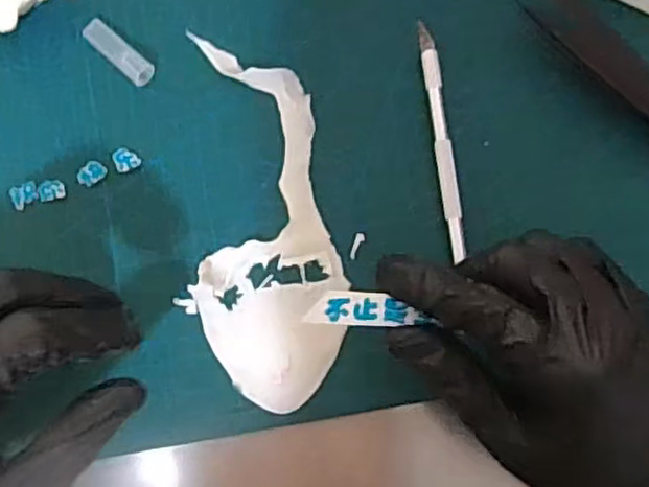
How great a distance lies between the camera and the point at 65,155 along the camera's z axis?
1.157ft

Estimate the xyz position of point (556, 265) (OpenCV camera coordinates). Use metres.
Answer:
(0.090, 0.009, 0.286)

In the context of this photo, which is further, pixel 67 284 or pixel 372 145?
pixel 372 145

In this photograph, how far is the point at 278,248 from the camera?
35.3 cm

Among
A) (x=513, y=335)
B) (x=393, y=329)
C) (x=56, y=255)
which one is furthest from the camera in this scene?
(x=56, y=255)

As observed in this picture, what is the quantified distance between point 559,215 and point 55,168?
9.91 inches

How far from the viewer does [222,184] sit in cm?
35.9

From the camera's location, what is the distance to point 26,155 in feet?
1.152

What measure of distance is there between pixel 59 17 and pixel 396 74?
17.4 centimetres

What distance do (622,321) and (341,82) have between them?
17.7 cm

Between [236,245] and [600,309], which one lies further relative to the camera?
[236,245]

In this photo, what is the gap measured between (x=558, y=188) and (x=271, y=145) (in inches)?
5.69

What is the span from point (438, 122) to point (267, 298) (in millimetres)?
122

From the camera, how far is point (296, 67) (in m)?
0.370

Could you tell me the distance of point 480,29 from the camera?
370 millimetres

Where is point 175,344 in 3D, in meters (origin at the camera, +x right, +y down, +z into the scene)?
(-0.072, 0.049, 0.342)

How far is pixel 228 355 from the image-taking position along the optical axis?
345 millimetres

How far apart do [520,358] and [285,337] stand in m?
0.121

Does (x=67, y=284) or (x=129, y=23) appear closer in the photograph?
(x=67, y=284)

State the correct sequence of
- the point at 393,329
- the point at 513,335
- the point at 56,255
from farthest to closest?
1. the point at 56,255
2. the point at 393,329
3. the point at 513,335

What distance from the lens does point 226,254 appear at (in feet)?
1.146

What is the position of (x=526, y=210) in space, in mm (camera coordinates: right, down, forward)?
(100, -16, 365)

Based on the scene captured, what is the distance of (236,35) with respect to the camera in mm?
372
